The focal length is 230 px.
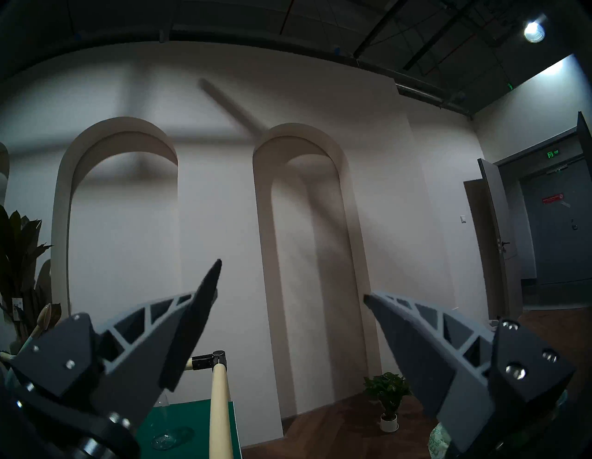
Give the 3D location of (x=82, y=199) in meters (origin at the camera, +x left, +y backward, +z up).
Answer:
(1.447, -1.330, 0.209)

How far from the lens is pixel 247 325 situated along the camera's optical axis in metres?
1.356

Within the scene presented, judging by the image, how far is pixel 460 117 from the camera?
3.007m

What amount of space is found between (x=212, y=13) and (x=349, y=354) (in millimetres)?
4379

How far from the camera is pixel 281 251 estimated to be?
170.9 cm

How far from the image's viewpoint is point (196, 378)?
1225 mm

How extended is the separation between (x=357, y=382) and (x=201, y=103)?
8.059ft

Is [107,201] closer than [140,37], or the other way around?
[107,201]

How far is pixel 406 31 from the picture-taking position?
3.191 metres

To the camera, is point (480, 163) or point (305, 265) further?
point (480, 163)

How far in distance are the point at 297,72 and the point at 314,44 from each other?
1.602ft

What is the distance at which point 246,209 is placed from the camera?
1.496m

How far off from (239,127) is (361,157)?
3.393ft

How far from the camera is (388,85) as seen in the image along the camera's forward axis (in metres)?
2.264

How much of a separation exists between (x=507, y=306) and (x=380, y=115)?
2613 millimetres

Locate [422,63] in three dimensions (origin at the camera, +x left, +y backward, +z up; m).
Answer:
(-2.199, -3.261, 2.818)

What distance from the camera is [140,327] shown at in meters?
0.074

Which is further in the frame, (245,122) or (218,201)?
(245,122)

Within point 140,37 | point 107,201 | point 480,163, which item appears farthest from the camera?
point 480,163

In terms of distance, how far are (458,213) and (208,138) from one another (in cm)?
277.1

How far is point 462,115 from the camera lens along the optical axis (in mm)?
3054

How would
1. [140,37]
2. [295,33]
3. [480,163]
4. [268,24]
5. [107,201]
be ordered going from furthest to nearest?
1. [295,33]
2. [268,24]
3. [480,163]
4. [140,37]
5. [107,201]

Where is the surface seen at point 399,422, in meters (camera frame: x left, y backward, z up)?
(-0.678, -1.205, -1.217)
